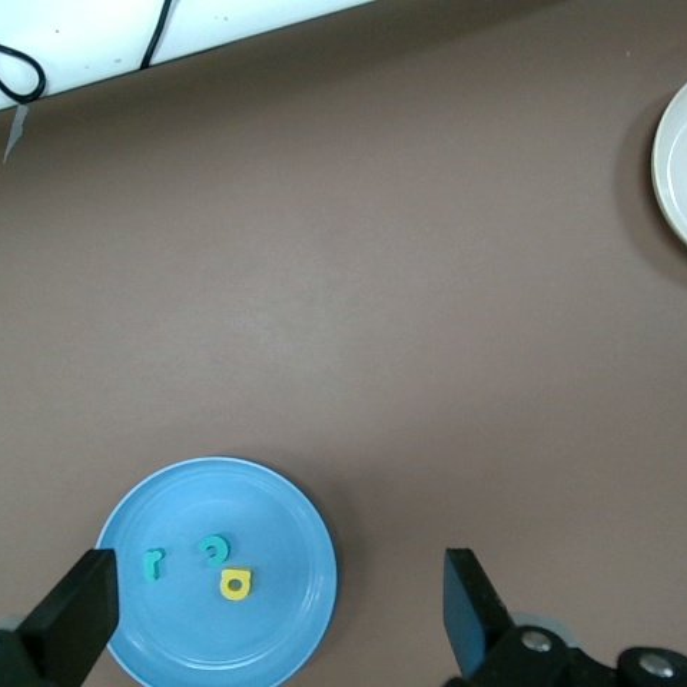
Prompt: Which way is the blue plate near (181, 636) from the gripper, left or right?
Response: Left.

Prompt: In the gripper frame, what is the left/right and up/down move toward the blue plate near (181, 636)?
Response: 0.105 metres to the left; 0.203 metres down.

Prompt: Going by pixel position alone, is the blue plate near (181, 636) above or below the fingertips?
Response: Below.

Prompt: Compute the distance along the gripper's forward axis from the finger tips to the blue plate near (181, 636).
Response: About 0.280 metres.

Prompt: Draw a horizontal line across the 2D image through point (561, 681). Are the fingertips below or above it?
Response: Above.

